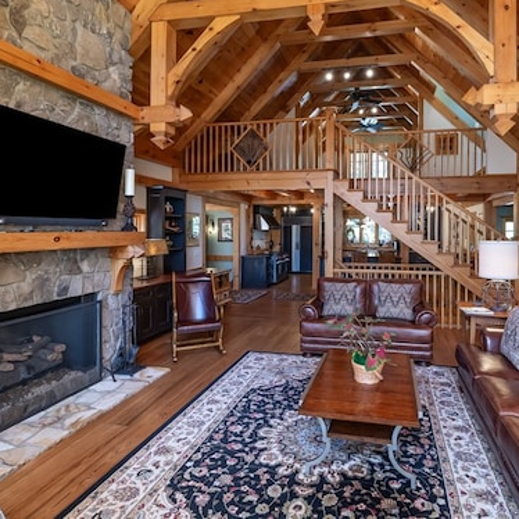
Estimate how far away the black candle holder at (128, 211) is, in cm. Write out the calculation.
Edges: (130, 196), (128, 231)
Actual size ≈ 36.8 cm
Size in the image = sqrt((130 - 128)^2 + (231 - 196)^2) = 35 px
Focal length ≈ 370 px
Depth = focal length * actual size / size in the image = 370 * 36.8 / 35 = 389.0 cm
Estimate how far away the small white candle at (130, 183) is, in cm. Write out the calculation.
Edges: (130, 166), (129, 197)
Actual size ≈ 31.0 cm
Size in the image = sqrt((130 - 129)^2 + (197 - 166)^2) = 31 px
Depth = focal length * actual size / size in the image = 370 * 31.0 / 31 = 370.0 cm
